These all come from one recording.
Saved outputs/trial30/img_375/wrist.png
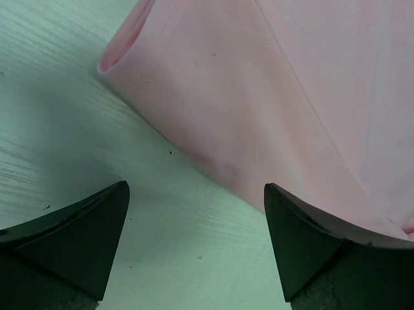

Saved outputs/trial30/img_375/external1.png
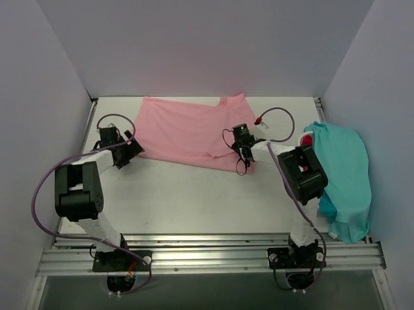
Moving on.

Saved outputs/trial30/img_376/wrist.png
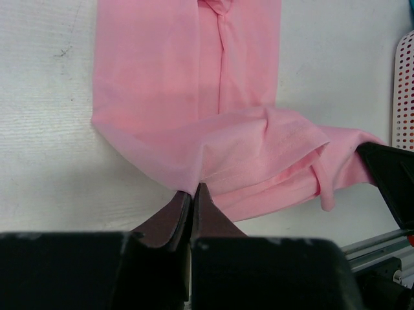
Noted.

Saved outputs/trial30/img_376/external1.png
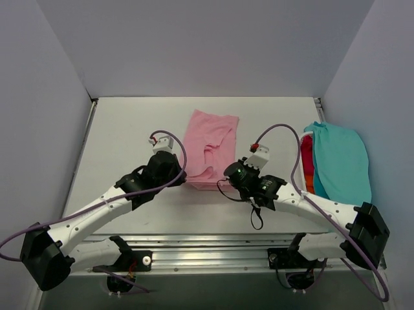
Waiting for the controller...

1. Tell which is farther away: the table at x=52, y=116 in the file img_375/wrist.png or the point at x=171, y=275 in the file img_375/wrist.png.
It would be the point at x=171, y=275 in the file img_375/wrist.png.
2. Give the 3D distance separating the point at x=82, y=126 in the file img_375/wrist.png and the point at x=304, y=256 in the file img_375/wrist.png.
About 12.2 centimetres apart.
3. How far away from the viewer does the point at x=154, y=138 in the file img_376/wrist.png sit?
It's about 27.9 centimetres away.
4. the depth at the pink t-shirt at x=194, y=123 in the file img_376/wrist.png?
The depth is 30.6 centimetres.
